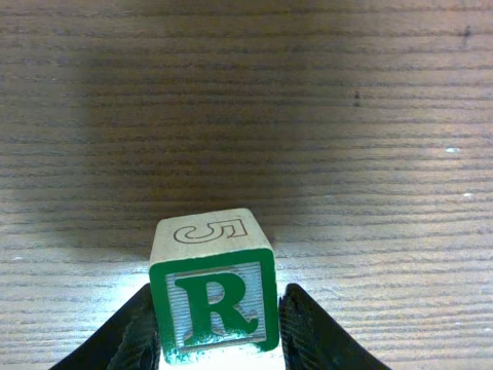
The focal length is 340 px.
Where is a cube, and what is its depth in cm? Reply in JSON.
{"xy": [212, 261], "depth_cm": 7.9}
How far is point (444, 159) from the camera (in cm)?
11.1
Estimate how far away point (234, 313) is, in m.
0.08
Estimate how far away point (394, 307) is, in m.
0.12
